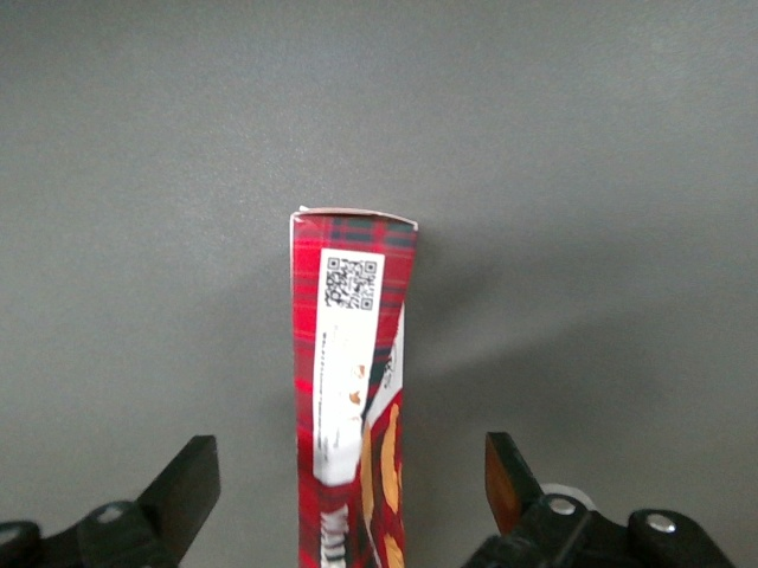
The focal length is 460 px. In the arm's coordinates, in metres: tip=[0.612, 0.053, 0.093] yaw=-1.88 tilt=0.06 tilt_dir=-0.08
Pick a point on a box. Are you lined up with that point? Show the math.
Box: at (354, 391)
Where the gripper would land: (348, 437)
Gap right in the image: about 0.003 m
Gap up in the image: about 0.022 m
Image right, in the arm's axes = (cos(yaw), sin(yaw)) = (cos(-1.88), sin(-1.88)) = (-0.304, -0.953)
Image up, in the arm's axes = (-sin(yaw), cos(yaw)) = (0.953, -0.304)
Move = gap right * image right + gap up * image up = 0.003 * (-0.304, -0.953) + 0.022 * (0.953, -0.304) = (0.020, -0.010) m
Target = tip + move = (0.612, 0.053) + (0.020, -0.010) = (0.632, 0.043) m
Distance to move = sqrt(0.020^2 + (-0.010)^2) = 0.022 m
Lined up (within 0.02 m)? 0.022 >= 0.02, so no
